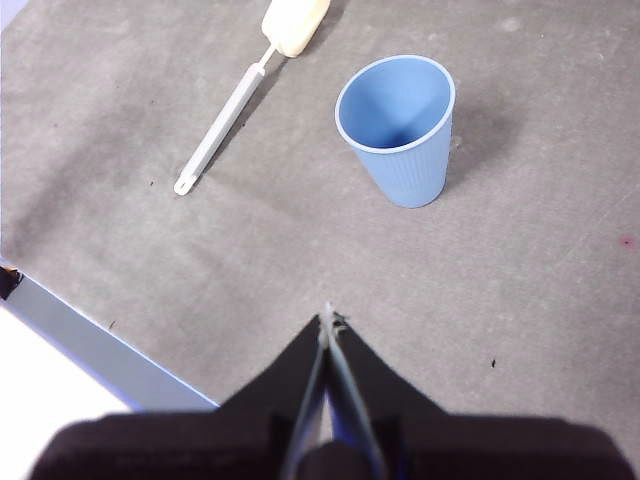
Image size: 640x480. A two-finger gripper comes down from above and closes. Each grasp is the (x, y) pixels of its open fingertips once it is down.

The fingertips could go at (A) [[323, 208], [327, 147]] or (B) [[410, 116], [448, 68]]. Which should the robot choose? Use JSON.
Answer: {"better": "B", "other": "misses"}

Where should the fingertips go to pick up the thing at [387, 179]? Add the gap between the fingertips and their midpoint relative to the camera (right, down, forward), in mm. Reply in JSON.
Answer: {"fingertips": [[339, 135], [461, 114]], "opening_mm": 90, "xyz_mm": [52, -84, 334]}

